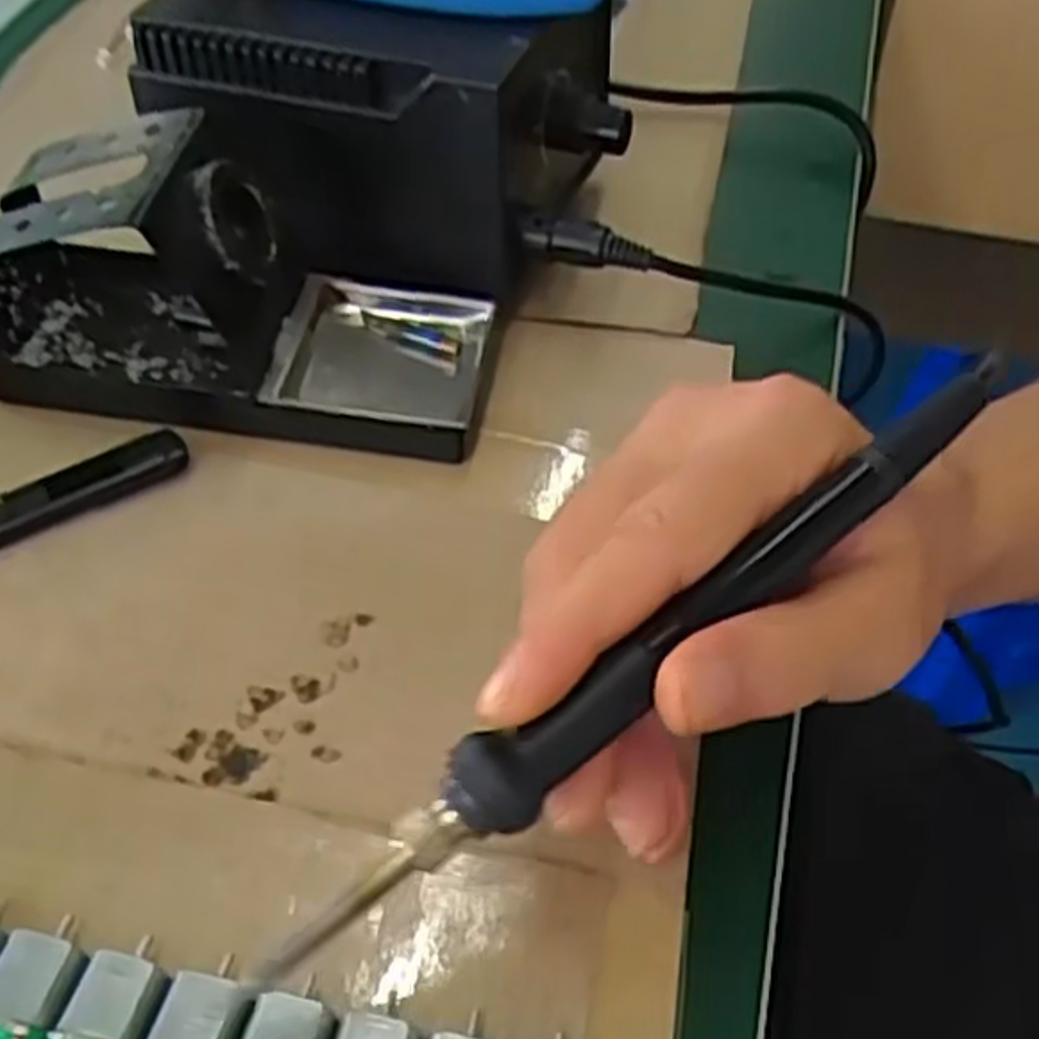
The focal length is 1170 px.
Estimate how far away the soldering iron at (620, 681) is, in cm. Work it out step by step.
Opposite edges: (256, 993), (960, 375)
Actual size parallel to the image plane ≈ 19.3 cm
Size in pixels = √((960 − 256)² + (993 − 375)²) = 937 px
Distance from the camera = focal length × actual size ÷ size in pixels = 1170 × 19.3 ÷ 937 = 24.1 cm
